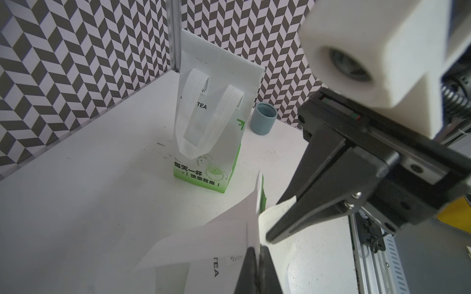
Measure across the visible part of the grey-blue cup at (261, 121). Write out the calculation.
Physical span ≈ 10.2 cm
Edge pixels: (258, 134), (268, 103)
Span in pixels = √((268 − 258)² + (134 − 103)²) = 33 px
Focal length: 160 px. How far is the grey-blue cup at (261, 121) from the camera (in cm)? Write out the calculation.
Distance = focal length × physical span ÷ span in pixels = 160 × 10.2 ÷ 33 = 49.5 cm
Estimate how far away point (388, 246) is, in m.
0.444
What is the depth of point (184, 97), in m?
0.251
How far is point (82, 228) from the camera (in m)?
0.278
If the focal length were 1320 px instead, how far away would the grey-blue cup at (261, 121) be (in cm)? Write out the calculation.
Distance = focal length × physical span ÷ span in pixels = 1320 × 10.2 ÷ 33 = 408.0 cm
